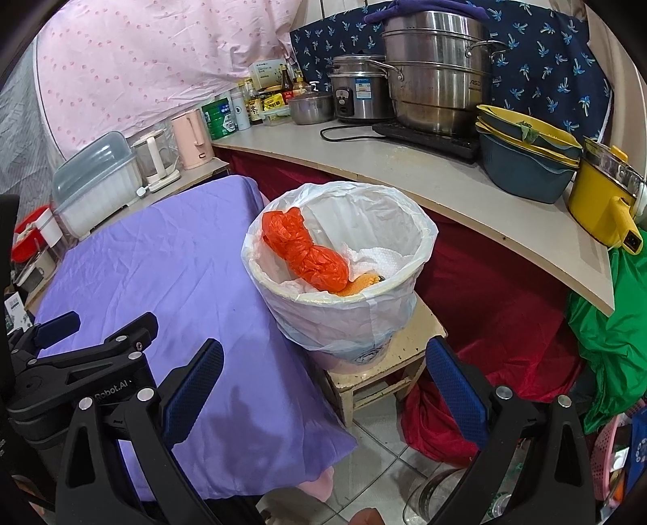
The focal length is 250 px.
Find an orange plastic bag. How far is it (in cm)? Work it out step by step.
Location: (320, 267)
Endpoints: (269, 211), (340, 291)
Span in pixels = √((340 - 269)² + (291 - 211)²) = 107 px
Actual span ≈ 14.5 cm
Distance from the camera = focal length · actual span / span in pixels = 250 · 14.5 / 107 = 33.9 cm
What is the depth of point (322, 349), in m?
0.327
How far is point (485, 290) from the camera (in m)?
0.433
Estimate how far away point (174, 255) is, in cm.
38.9
